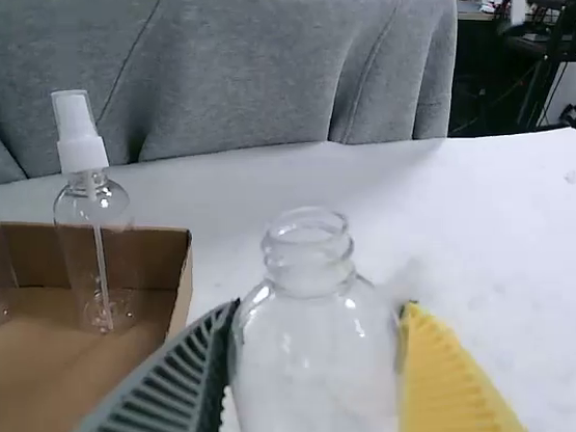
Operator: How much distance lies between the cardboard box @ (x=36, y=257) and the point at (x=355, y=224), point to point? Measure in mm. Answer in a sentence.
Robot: The point at (x=355, y=224) lies at a distance from the cardboard box @ (x=36, y=257) of about 256 mm.
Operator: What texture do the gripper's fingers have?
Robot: They are ribbed, with rows of parallel ridges.
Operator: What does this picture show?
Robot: A gripper with one dark gray and one yellow finger holds an open clear bottle over a white surface, beside a cardboard box with a spray-topped bottle in it and gray fabric behind.
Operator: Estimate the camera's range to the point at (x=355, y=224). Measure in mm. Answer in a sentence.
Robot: The point at (x=355, y=224) appears at a camera distance of 429 mm.
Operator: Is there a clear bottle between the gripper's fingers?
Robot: Yes, there is.
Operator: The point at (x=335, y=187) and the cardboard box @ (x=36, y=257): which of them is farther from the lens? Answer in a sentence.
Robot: Seen from the camera, of the point at (x=335, y=187) and the cardboard box @ (x=36, y=257) the further one is the point at (x=335, y=187).
